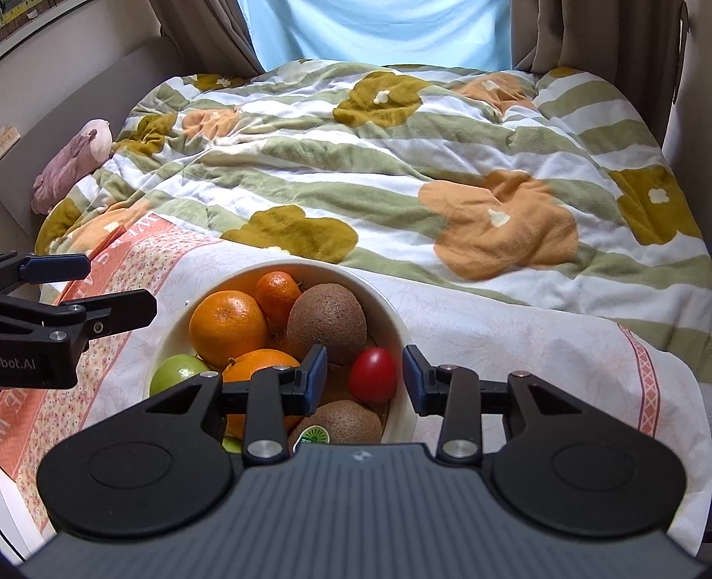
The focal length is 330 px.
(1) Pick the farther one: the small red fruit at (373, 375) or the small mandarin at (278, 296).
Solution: the small mandarin
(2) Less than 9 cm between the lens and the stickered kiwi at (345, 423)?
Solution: no
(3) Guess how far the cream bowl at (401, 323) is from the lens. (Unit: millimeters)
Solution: 204 mm
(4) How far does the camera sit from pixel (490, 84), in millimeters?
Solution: 786 mm
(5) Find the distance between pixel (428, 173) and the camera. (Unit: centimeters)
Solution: 62.5 cm
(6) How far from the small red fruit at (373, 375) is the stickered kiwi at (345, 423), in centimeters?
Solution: 3.5 cm
